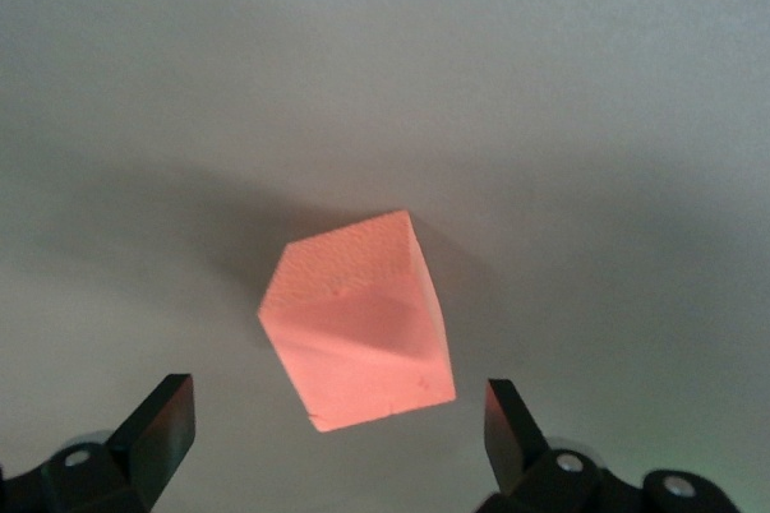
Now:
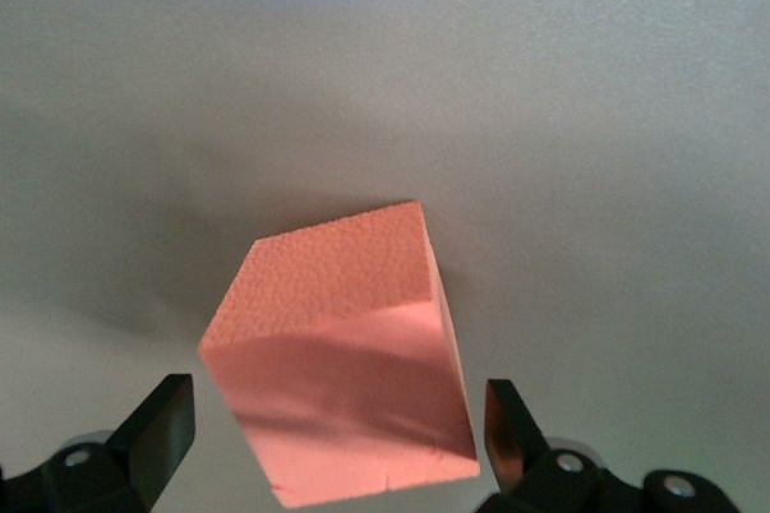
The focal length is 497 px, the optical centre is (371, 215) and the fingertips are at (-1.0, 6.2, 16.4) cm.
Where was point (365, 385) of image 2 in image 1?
[372, 336]
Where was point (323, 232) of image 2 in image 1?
[337, 235]
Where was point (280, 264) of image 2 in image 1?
[307, 258]
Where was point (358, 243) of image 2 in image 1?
[362, 241]
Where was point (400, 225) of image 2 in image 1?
[393, 227]
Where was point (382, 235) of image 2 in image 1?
[380, 235]
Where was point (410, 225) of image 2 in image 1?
[400, 227]
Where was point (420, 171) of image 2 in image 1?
[407, 188]
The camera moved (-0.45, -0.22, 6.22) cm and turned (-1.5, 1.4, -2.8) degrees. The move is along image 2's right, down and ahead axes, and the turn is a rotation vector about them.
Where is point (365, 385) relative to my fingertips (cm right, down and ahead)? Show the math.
Match in image 1: (372, 336)
Lens distortion: small
With the camera's turn undone = (372, 336) rotated by (1.5, -1.4, 2.8) degrees = (354, 322)
Shift in y = 322 - 385 = -63 px
Pixels from centre = 322 - 215 = 107 px
Depth = (focal length * move down - pixels from centre * move ahead) / shift = (497 * (-0.22) - 107 * 6.22) / (-63) = (-109.34 - 665.54) / (-63) = -774.88 / (-63) = 12.3 cm
Right of the camera = (x - centre x) * depth / focal length = (365 - 371) * 12.3 / 497 = -0.1 cm
Down from the camera = (y - centre y) * depth / focal length = (385 - 215) * 12.3 / 497 = 4.2 cm
Offset = (right, down, depth) - fingertips = (-0.1, 4.2, 12.3) - (-1.0, 6.2, 16.4) = (0.9, -2.0, -4.1) cm
Between the fingers? no
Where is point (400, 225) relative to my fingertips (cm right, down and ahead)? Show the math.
Match in image 1: (393, 227)
Lens distortion: small
With the camera's turn undone = (393, 227) rotated by (1.5, -1.4, 2.8) degrees = (381, 215)
Shift in x = 381 - 400 = -19 px
Pixels from centre = 381 - 371 = 10 px
Depth = (focal length * move right - pixels from centre * move ahead) / shift = (497 * (-0.45) - 10 * 6.22) / (-19) = (-223.65 - 62.2) / (-19) = -285.85 / (-19) = 15.0 cm
Right of the camera = (x - centre x) * depth / focal length = (400 - 371) * 15.0 / 497 = 0.9 cm
Down from the camera = (y - centre y) * depth / focal length = (225 - 215) * 15.0 / 497 = 0.3 cm
Offset = (right, down, depth) - fingertips = (0.9, 0.3, 15.0) - (-1.0, 6.2, 16.4) = (1.9, -5.9, -1.4) cm
Between the fingers? no
